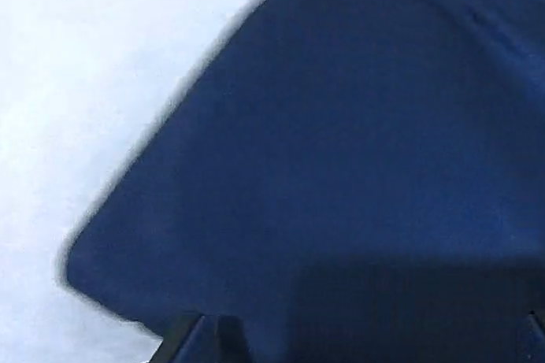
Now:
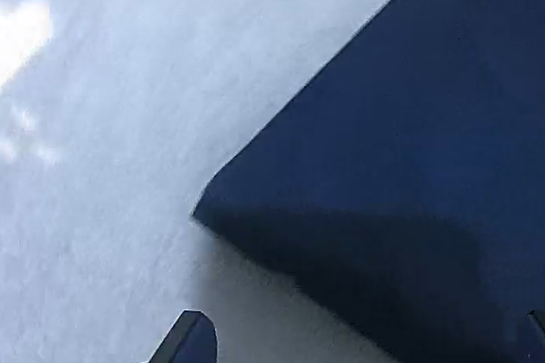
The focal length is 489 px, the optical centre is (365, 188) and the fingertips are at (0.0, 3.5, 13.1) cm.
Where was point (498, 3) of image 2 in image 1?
[367, 0]
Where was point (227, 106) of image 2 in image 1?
[100, 180]
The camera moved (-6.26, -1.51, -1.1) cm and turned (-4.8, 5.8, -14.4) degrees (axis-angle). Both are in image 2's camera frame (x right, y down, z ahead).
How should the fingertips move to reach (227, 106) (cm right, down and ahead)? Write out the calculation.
In image 1: (100, 180)
Lens distortion: too large to triangulate
Depth ≈ 16.6 cm
Right of the camera ≈ -4.9 cm
Down from the camera ≈ -2.9 cm
Offset = (right, down, depth) − fingertips = (-4.9, -2.9, 16.6) − (0.0, 3.5, 13.1) = (-4.9, -6.4, 3.5) cm
Is that point where the fingertips would close? no
